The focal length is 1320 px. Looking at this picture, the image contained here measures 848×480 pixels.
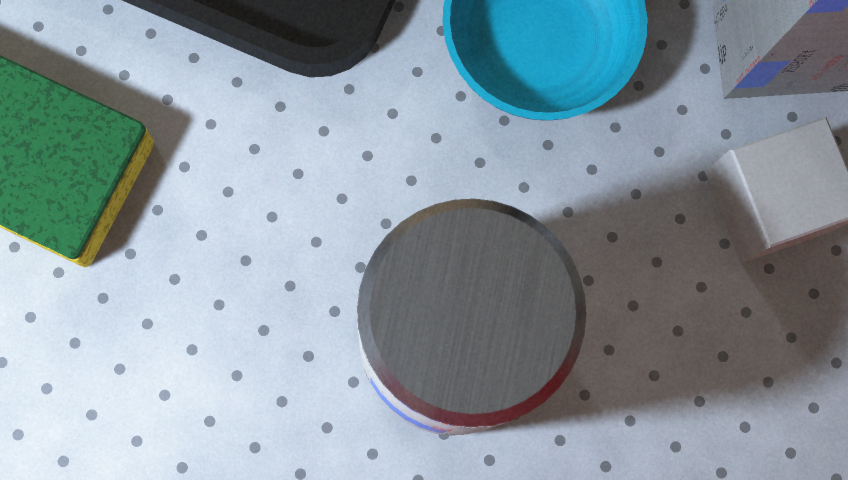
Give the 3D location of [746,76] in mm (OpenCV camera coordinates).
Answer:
(127, -64, 518)

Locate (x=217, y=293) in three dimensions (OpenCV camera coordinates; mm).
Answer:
(-83, 21, 527)

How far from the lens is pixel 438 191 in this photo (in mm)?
538

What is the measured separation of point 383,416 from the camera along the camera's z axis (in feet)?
1.711

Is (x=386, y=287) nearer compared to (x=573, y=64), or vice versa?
(x=386, y=287)

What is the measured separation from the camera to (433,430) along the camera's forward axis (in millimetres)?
491

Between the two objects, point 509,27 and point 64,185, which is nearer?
point 64,185

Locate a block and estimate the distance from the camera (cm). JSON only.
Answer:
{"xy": [781, 189], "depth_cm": 50.2}

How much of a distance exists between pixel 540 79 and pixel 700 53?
2.74 inches

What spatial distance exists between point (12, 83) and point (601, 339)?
0.830ft

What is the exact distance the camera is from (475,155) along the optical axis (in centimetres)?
54.1

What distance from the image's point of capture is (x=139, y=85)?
0.541 m

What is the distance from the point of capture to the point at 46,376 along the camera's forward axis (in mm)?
519

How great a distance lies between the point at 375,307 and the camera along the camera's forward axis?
0.418 meters

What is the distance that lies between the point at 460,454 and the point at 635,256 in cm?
10.7

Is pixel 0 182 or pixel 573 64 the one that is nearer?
pixel 0 182

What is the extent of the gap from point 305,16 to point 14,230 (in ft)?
0.479

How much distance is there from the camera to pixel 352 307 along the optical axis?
20.81 inches
